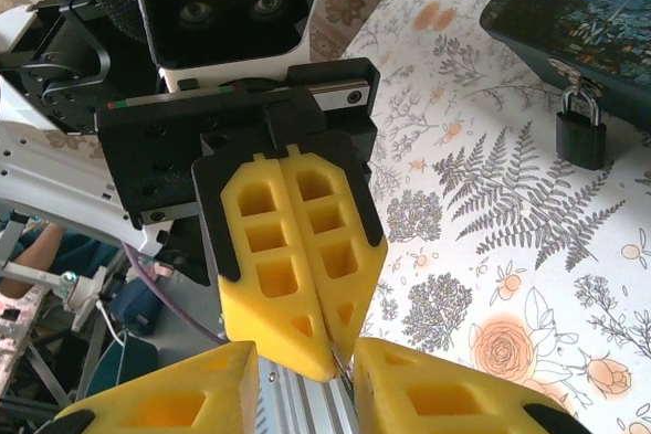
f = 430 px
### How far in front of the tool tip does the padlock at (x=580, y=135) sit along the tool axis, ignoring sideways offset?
Around 6.8 inches

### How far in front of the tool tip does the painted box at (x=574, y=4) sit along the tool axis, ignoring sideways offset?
Around 7.2 inches

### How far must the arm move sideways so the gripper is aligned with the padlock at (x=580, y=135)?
Right by 6.5 inches

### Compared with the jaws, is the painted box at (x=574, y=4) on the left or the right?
Right

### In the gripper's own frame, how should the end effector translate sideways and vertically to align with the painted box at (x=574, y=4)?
Right by 5.9 inches, up by 2.7 inches

